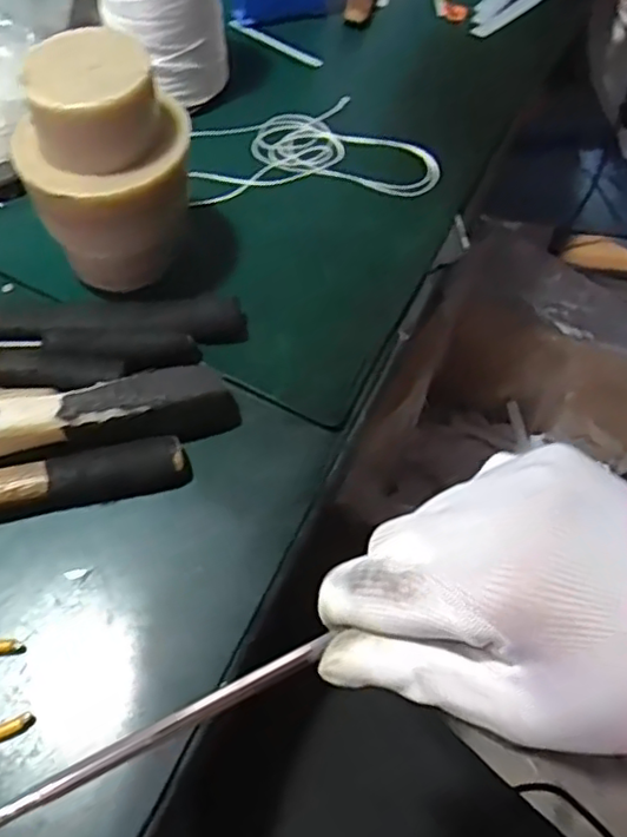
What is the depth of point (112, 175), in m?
0.417
